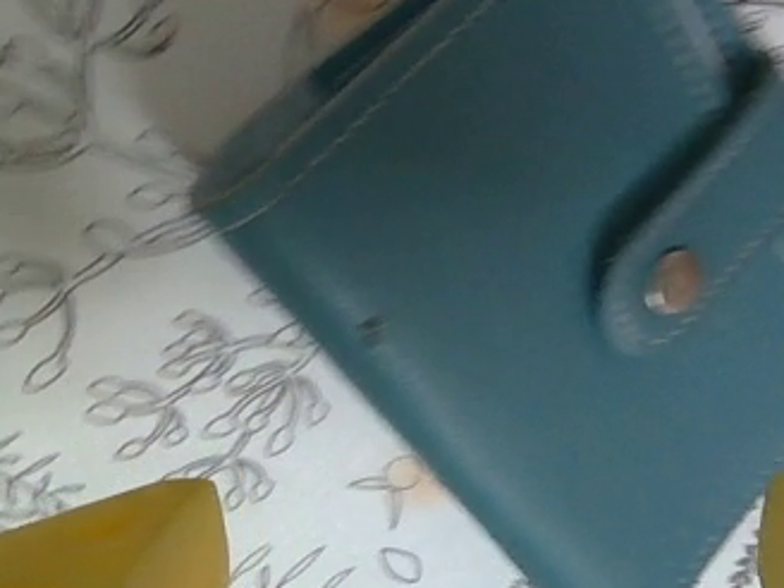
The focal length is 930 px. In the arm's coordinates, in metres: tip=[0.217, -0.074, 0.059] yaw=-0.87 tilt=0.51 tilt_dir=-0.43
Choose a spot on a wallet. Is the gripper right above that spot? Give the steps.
Wallet: pixel (541, 295)
Spot straight below the gripper: (390, 398)
Gap right in the image ≈ 0.023 m
Gap up in the image ≈ 0.010 m
Image right, in the arm's axes = (cos(yaw), sin(yaw)) = (cos(-0.87), sin(-0.87)) = (0.645, -0.764)
Image up, in the arm's axes = (-sin(yaw), cos(yaw)) = (0.764, 0.645)
Move = gap right * image right + gap up * image up = 0.023 * (0.645, -0.764) + 0.010 * (0.764, 0.645) = (0.022, -0.011) m
New position = tip + move = (0.217, -0.074) + (0.022, -0.011) = (0.239, -0.085) m
Distance to move = sqrt(0.022^2 + (-0.011)^2) = 0.025 m
Lined up (within 0.02 m)? 0.025 >= 0.02, so no
